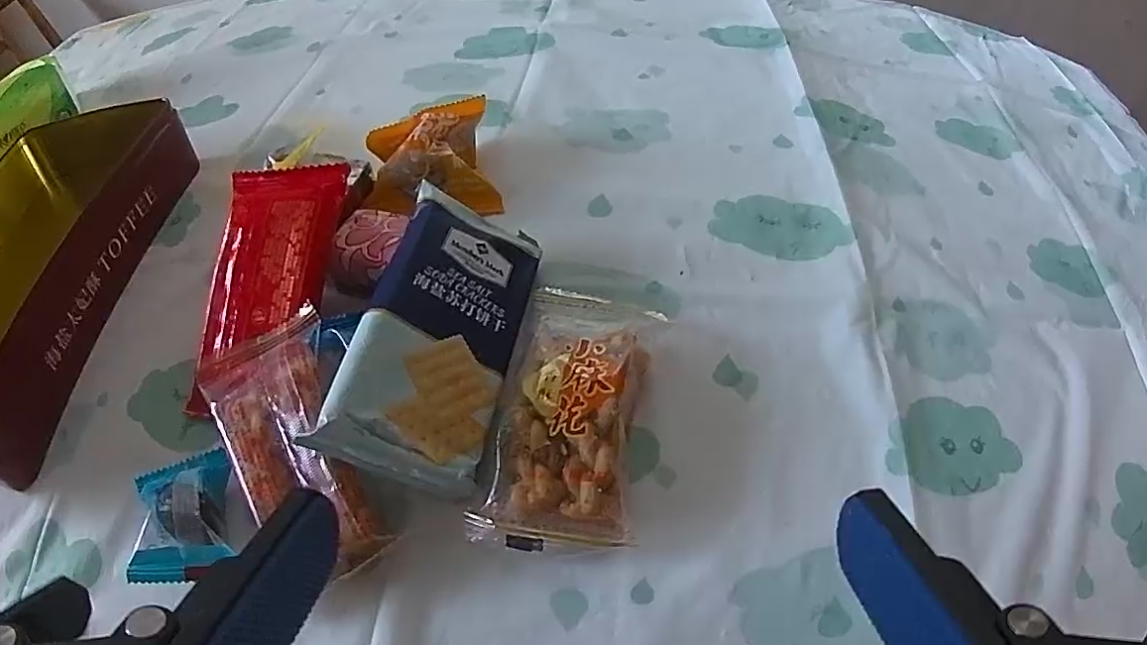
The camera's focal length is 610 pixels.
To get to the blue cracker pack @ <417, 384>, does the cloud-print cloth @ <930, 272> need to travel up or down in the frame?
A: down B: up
A
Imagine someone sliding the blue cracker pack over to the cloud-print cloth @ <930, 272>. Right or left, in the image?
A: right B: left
A
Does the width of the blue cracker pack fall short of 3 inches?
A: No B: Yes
B
